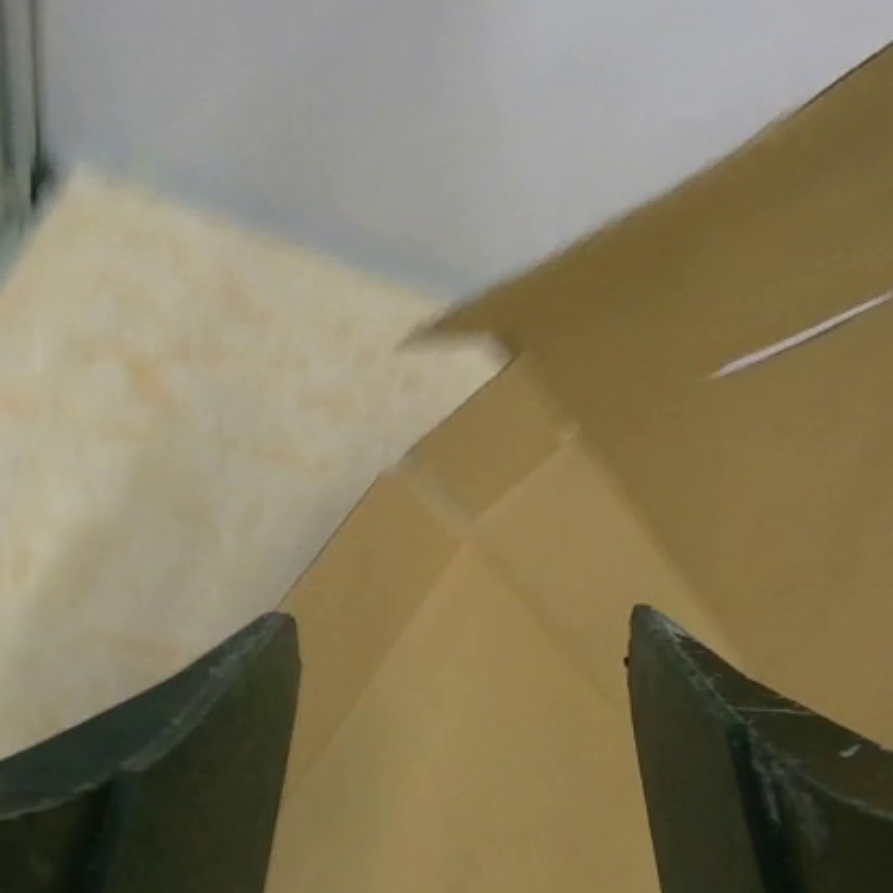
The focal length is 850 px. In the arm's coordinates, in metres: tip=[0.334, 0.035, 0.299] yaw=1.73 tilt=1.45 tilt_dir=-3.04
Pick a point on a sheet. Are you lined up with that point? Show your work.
Sheet: at (790, 543)
Where the gripper would land if lowered vertically: (215, 888)
Offset right in the image ≈ 0.191 m
Offset up in the image ≈ 0.118 m
Image right, in the arm's axes = (cos(yaw), sin(yaw)) = (cos(1.73), sin(1.73)) = (-0.159, 0.987)
Image up, in the arm's axes = (-sin(yaw), cos(yaw)) = (-0.987, -0.159)
Move = offset right × image right + offset up × image up = 0.191 × (-0.159, 0.987) + 0.118 × (-0.987, -0.159) = (-0.147, 0.170) m
New position = tip + move = (0.334, 0.035) + (-0.147, 0.170) = (0.187, 0.205) m
Distance to move = √((-0.147)² + 0.170²) = 0.225 m
Lined up (within 0.02 m)? 0.225 ≥ 0.02, so no
